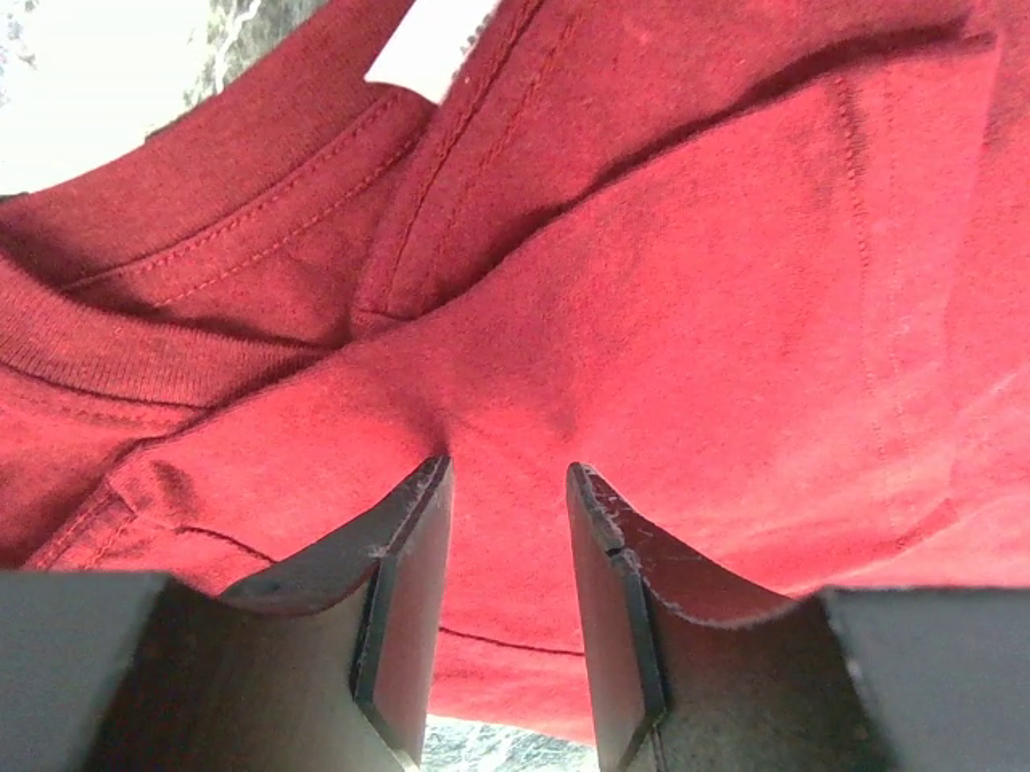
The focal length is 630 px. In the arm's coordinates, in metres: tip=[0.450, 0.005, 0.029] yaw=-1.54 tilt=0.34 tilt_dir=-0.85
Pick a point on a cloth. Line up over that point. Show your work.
Cloth: pixel (696, 250)
Where the gripper would land: (501, 452)
Offset right in the image ≈ 0.043 m
Offset up in the image ≈ 0.049 m
Image right, in the arm's axes = (cos(yaw), sin(yaw)) = (cos(-1.54), sin(-1.54)) = (0.031, -1.000)
Image up, in the arm's axes = (-sin(yaw), cos(yaw)) = (1.000, 0.031)
Move = offset right × image right + offset up × image up = 0.043 × (0.031, -1.000) + 0.049 × (1.000, 0.031) = (0.050, -0.041) m
New position = tip + move = (0.450, 0.005) + (0.050, -0.041) = (0.500, -0.036) m
Distance to move = √(0.050² + (-0.041)²) = 0.065 m
Lined up before moving (within 0.02 m)? 0.065 ≥ 0.02, so no
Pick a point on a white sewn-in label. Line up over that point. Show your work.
White sewn-in label: pixel (420, 60)
Where the gripper would land: (501, 452)
Offset right in the image ≈ -0.011 m
Offset up in the image ≈ 0.086 m
Image right, in the arm's axes = (cos(yaw), sin(yaw)) = (cos(-1.54), sin(-1.54)) = (0.031, -1.000)
Image up, in the arm's axes = (-sin(yaw), cos(yaw)) = (1.000, 0.031)
Move = offset right × image right + offset up × image up = -0.011 × (0.031, -1.000) + 0.086 × (1.000, 0.031) = (0.086, 0.014) m
New position = tip + move = (0.450, 0.005) + (0.086, 0.014) = (0.536, 0.019) m
Distance to move = √(0.086² + 0.014²) = 0.087 m
Lined up before moving (within 0.02 m)? 0.087 ≥ 0.02, so no
